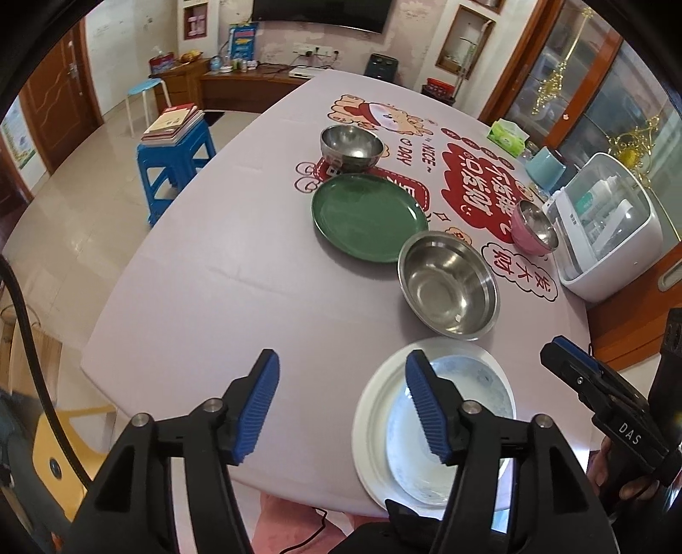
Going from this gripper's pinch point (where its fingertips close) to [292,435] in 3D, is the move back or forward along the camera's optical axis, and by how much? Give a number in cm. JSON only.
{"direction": "forward", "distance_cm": 10.6}

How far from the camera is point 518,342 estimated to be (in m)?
0.338

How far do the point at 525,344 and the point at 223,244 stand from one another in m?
0.479

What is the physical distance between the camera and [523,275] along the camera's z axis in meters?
0.406

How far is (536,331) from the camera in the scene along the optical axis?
0.355 metres

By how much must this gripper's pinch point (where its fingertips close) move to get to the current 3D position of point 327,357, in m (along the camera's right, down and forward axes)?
(-0.013, 0.040, 0.152)

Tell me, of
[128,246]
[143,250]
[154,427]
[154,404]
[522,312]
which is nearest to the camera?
[154,427]

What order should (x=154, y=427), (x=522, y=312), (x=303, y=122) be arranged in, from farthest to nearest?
(x=303, y=122) > (x=522, y=312) > (x=154, y=427)

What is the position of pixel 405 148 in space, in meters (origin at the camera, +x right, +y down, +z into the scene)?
(0.147, -0.315, 0.512)

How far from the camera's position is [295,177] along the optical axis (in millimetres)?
402

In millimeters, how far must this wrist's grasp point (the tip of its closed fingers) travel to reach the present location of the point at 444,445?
74

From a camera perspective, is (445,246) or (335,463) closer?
(335,463)

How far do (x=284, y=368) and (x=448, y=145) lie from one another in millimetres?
651

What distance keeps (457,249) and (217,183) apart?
1.266 ft

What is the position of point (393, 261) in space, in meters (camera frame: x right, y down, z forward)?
(0.070, -0.036, 0.339)

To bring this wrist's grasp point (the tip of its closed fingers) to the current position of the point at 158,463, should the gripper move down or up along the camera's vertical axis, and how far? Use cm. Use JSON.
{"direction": "down", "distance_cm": 1.9}

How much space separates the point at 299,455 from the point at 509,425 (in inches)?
8.89

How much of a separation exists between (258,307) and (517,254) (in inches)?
18.57

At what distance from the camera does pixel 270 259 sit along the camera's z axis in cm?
32.5

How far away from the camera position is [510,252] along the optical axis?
0.424 meters

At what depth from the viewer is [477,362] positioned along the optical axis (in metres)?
0.283

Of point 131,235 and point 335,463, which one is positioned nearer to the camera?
point 335,463

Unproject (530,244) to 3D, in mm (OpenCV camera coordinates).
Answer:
(358, -84, 392)

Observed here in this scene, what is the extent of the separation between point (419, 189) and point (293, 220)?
0.809 ft

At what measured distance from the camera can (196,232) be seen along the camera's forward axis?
12.77 inches

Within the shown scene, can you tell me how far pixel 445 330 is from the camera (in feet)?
0.888

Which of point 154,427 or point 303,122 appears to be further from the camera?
point 303,122
